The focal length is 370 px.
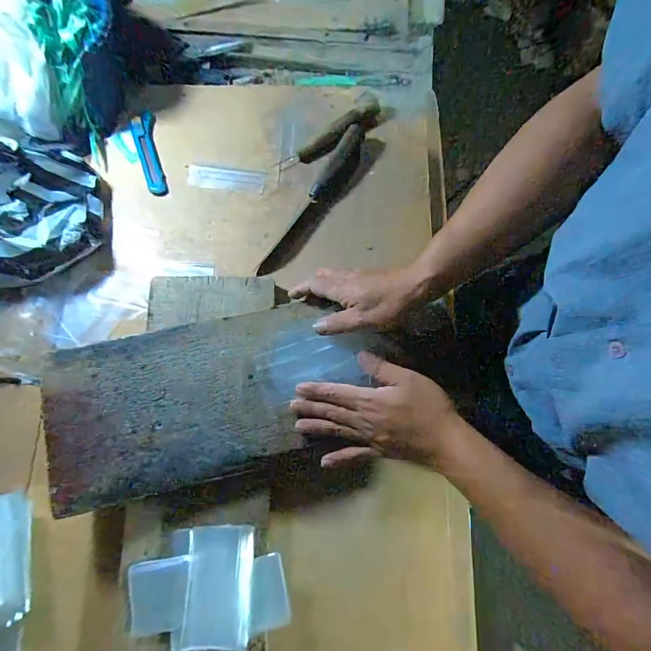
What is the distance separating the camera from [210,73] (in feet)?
1.993

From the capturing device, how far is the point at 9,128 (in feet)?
1.623

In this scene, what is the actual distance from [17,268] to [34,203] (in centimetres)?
8.7

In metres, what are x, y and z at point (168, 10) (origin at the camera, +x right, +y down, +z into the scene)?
(-0.244, -0.488, 0.571)

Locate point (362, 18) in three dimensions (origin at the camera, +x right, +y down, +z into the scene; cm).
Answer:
(5.7, -47.4, 57.0)

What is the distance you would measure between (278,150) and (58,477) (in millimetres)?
493

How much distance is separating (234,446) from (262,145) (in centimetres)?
42.4

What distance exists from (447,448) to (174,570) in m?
0.317

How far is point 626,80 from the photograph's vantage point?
0.274 metres

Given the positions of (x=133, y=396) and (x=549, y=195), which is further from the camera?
(x=133, y=396)

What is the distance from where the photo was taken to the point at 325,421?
404 mm

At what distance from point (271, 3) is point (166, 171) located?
1.033ft

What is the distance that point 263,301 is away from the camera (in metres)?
0.478

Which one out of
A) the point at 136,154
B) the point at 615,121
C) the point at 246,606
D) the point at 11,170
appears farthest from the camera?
the point at 136,154

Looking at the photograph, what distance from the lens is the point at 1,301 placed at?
49.2 centimetres

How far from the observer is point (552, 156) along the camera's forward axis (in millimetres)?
329

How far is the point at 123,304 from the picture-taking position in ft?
1.638

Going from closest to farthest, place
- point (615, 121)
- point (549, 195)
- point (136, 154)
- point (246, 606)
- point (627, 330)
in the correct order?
point (627, 330), point (615, 121), point (549, 195), point (246, 606), point (136, 154)

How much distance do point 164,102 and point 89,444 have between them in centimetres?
49.6

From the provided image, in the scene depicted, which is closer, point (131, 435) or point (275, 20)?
point (131, 435)

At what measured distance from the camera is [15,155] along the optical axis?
456 mm

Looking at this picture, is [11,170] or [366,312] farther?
[11,170]

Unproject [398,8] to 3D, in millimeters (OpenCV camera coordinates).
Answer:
(117, -509, 592)
